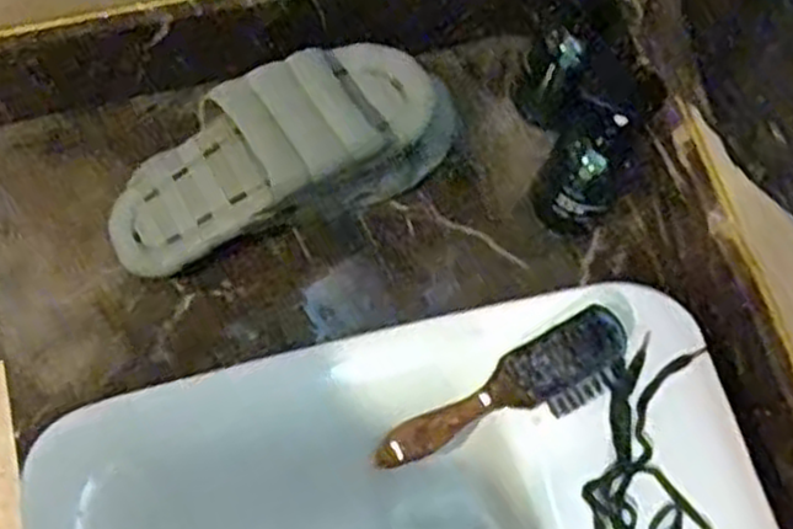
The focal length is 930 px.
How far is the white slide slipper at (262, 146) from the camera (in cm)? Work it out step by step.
Edge pixels: (107, 222), (451, 98)
Real size across the line of sight: about 29.6 cm
Size in the image = sqrt((451 - 107)^2 + (222 - 98)^2) = 366 px
Depth = focal length * real size / size in the image = 930 * 29.6 / 366 = 75.2 cm
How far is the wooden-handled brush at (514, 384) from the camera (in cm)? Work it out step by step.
Edge pixels: (380, 467), (625, 327)
Real size across the line of sight: about 17.9 cm
Size in the image = sqrt((625 - 380)^2 + (467 - 327)^2) = 282 px
Depth = focal length * real size / size in the image = 930 * 17.9 / 282 = 59.0 cm
